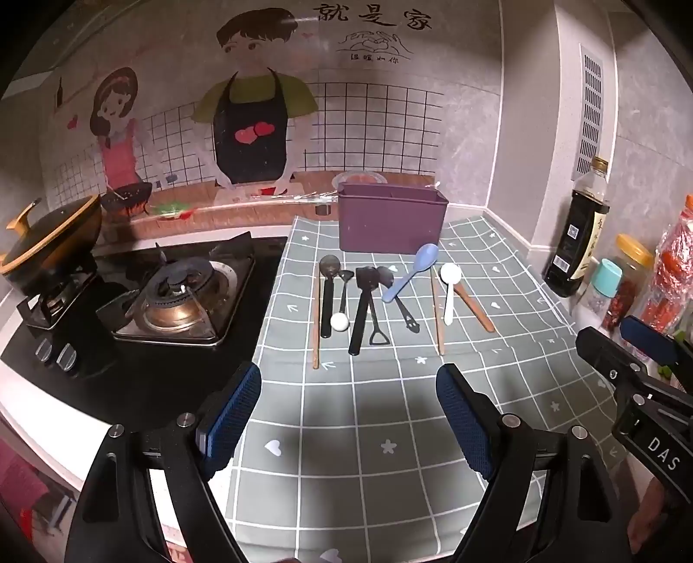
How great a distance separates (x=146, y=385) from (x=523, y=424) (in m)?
0.339

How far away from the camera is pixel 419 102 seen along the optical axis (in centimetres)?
42.9

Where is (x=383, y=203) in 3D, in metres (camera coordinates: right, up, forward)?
(0.058, 0.143, 0.412)

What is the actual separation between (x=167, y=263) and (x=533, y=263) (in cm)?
70.4

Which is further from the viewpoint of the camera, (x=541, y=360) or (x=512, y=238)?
(x=512, y=238)

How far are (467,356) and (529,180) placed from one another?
37.6 centimetres

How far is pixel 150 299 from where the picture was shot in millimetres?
300

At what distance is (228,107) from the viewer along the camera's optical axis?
1.346 ft

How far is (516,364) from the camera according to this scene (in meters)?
0.265

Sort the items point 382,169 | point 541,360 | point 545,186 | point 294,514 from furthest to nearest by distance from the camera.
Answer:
point 382,169 > point 545,186 > point 541,360 > point 294,514

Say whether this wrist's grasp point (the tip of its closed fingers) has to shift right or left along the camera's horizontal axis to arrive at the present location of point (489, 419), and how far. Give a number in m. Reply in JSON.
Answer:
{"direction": "right", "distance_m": 0.045}

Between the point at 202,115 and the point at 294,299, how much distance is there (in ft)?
1.494

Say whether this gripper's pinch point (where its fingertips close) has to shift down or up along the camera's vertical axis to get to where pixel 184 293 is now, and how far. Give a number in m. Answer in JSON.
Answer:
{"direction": "up", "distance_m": 0.034}

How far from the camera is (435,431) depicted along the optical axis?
21.2cm

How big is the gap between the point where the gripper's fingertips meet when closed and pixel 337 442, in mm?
122

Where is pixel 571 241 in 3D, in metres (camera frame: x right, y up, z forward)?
(0.386, 0.089, 0.333)

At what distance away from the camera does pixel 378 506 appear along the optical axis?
158mm

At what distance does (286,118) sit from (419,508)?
62.1 centimetres

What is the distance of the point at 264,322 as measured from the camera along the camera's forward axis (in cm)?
31.8

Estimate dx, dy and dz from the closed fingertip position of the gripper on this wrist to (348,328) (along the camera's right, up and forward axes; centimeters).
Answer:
(0.1, -0.8, 19.3)

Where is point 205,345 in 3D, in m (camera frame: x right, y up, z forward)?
(-0.170, -0.063, 0.283)

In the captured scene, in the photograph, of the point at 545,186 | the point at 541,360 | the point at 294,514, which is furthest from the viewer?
the point at 545,186

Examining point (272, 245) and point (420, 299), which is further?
point (272, 245)

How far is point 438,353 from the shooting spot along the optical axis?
0.288m

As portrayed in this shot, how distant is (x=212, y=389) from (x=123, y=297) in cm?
19.8

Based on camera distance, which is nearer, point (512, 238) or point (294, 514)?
point (294, 514)

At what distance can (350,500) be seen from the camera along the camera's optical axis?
0.533ft
